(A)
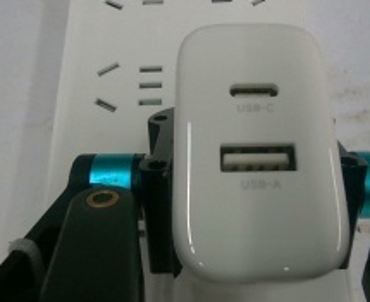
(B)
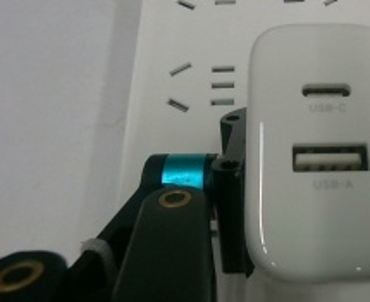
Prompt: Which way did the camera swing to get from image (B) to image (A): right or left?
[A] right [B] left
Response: A

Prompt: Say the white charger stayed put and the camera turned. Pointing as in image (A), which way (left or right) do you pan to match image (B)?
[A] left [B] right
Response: A

